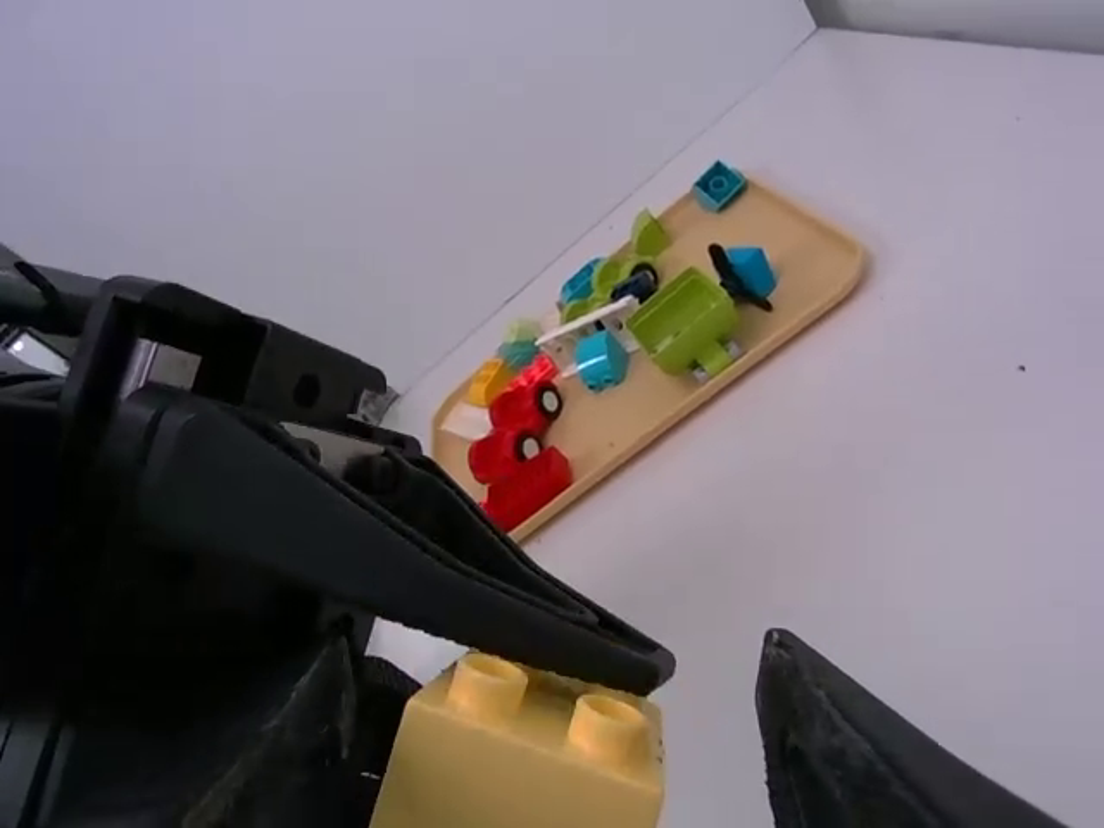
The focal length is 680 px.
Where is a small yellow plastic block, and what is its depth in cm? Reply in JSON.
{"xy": [520, 766], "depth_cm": 8.0}
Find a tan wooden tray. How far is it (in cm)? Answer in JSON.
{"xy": [809, 257], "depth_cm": 46.3}
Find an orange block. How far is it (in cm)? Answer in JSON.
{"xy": [487, 382], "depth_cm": 64.1}
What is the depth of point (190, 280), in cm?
71.4
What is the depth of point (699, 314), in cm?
43.3
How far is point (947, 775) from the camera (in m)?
0.06
